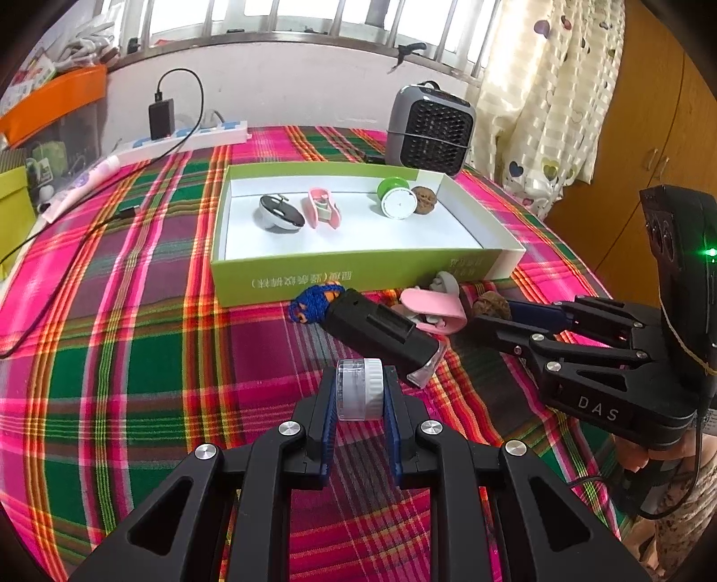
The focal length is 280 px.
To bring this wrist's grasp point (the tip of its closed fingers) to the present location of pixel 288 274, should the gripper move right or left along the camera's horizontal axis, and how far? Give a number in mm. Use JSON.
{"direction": "left", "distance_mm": 38}

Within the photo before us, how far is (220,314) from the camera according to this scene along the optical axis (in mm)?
150

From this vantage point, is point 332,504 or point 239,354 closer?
point 332,504

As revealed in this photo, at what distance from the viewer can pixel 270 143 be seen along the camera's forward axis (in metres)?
0.370

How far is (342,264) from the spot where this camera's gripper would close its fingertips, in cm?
6.3

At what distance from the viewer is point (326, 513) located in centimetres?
9.4

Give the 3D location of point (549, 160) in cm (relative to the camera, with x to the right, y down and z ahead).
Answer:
(59.2, -44.7, 61.9)

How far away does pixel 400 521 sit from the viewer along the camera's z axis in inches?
3.73

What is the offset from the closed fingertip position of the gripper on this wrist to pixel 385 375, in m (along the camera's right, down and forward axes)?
(0.011, -0.006, -0.020)

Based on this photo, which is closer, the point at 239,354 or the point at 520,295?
the point at 239,354

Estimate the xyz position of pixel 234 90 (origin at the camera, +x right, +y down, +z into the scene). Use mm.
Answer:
(-258, -445, 402)

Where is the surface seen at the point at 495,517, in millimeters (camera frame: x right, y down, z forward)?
(36, 57, 50)

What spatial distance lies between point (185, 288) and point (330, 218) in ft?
0.420

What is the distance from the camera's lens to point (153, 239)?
0.599 feet

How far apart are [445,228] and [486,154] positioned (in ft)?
1.986

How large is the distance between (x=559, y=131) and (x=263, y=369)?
0.953m

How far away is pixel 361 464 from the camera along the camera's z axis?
112 millimetres

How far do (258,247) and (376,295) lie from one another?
0.307 ft

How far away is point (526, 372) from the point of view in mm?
164

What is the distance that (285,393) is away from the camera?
0.129 metres

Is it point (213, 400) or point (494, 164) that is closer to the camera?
point (213, 400)

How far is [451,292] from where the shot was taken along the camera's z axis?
0.170 meters

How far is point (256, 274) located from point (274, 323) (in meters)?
0.031

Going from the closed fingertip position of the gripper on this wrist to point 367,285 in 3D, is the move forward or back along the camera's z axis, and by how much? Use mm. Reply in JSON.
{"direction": "forward", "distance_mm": 46}

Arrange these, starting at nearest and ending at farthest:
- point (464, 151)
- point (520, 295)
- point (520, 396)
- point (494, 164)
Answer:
point (520, 396) < point (520, 295) < point (464, 151) < point (494, 164)

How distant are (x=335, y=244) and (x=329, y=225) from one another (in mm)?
26

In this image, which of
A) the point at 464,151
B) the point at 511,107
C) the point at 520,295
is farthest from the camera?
the point at 511,107
